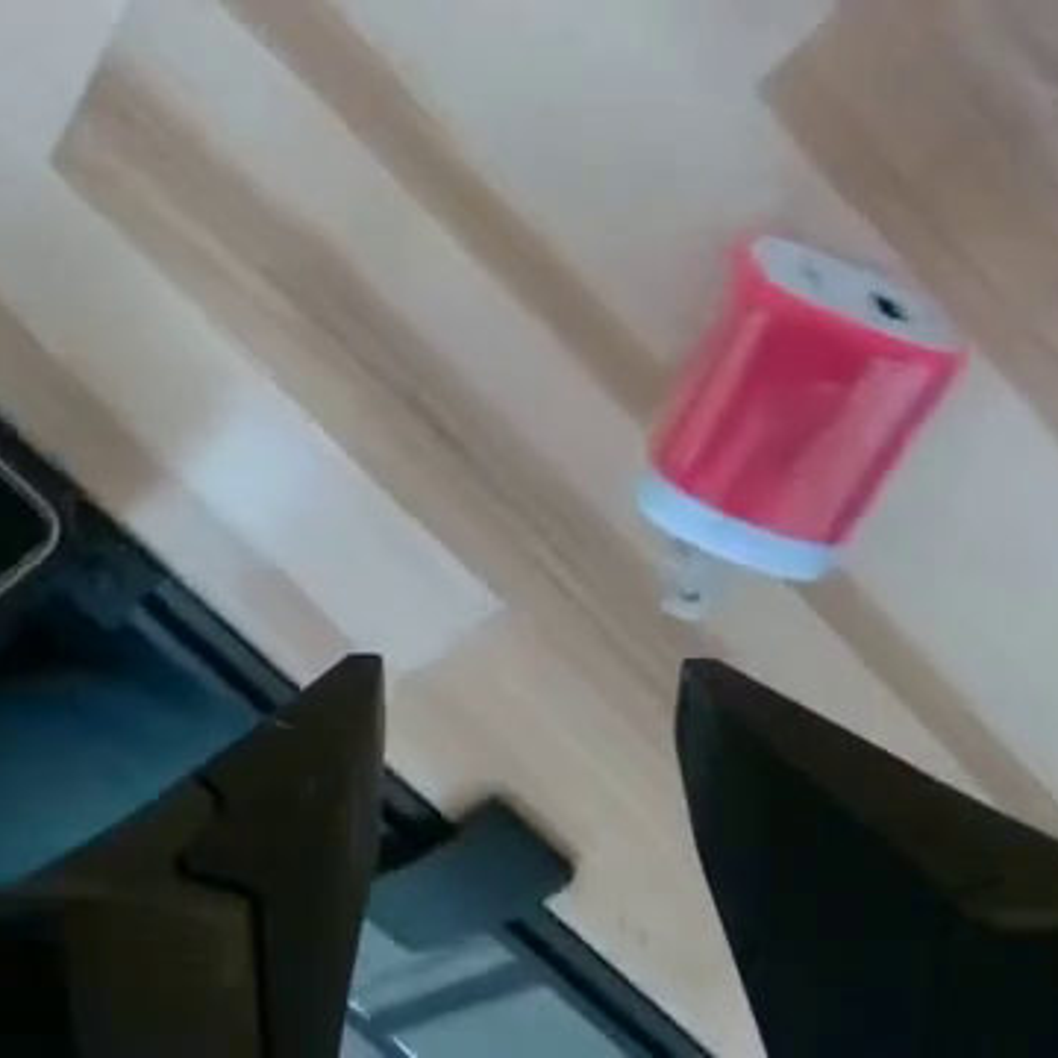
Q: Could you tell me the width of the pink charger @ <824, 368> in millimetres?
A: 27 mm
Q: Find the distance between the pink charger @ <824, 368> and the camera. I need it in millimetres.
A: The pink charger @ <824, 368> sits about 110 mm away.
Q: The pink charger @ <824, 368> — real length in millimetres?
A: 40 mm or so.
